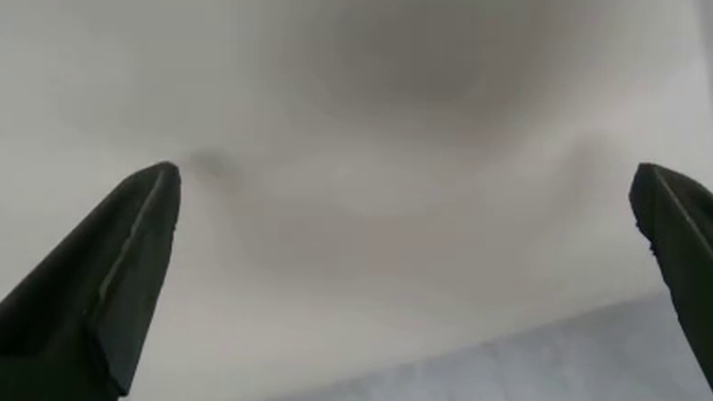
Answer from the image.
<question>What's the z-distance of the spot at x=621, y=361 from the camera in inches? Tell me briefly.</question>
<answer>It's roughly 26.0 inches from the lens.</answer>
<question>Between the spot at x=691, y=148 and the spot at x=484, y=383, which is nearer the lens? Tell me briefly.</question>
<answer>The spot at x=691, y=148 is closest.</answer>
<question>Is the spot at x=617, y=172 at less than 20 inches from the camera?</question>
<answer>Yes.</answer>
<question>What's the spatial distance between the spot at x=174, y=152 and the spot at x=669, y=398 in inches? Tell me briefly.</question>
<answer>Estimated: 25.2 inches.</answer>
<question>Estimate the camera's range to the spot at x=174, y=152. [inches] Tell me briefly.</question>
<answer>Roughly 6.0 inches.</answer>
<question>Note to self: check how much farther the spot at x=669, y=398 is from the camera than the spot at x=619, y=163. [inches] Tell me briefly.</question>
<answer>Looks like 15.8 inches.</answer>
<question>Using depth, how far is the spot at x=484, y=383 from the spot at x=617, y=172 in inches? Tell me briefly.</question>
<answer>22.0 inches or so.</answer>
